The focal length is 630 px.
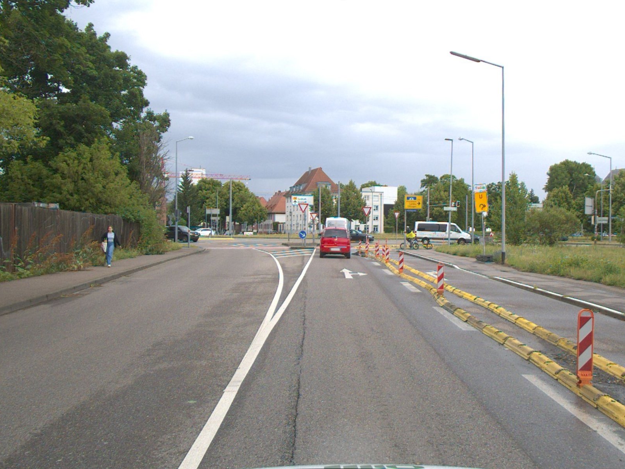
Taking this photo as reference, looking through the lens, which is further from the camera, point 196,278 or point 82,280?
point 196,278

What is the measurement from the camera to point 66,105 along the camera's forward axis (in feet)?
134

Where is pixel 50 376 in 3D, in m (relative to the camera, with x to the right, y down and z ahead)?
(-2.82, 1.45, 6.94)

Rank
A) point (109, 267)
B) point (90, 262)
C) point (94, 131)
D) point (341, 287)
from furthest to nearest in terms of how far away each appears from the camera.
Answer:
point (94, 131) → point (109, 267) → point (90, 262) → point (341, 287)

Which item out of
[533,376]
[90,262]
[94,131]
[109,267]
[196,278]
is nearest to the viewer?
[533,376]

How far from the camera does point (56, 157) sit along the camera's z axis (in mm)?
42908

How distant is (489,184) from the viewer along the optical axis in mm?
29088

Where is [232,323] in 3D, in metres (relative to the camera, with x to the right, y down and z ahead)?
(-1.31, 1.38, 10.40)

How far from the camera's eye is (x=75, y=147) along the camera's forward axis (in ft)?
128

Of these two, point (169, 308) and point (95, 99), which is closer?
point (169, 308)

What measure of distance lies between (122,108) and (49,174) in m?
10.7

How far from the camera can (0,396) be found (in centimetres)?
600

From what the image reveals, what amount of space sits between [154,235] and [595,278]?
2624 centimetres

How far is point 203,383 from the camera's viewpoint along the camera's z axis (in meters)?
6.36

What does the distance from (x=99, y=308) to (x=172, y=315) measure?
227 cm

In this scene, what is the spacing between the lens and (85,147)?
36944 millimetres

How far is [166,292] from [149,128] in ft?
116

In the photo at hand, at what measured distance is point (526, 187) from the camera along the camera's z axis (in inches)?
2041

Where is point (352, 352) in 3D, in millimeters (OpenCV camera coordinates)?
(494, 1401, 7853)

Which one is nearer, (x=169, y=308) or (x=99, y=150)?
(x=169, y=308)

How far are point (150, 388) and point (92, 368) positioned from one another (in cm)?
143

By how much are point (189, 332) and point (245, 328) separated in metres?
0.84

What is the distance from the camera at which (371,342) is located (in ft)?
27.9
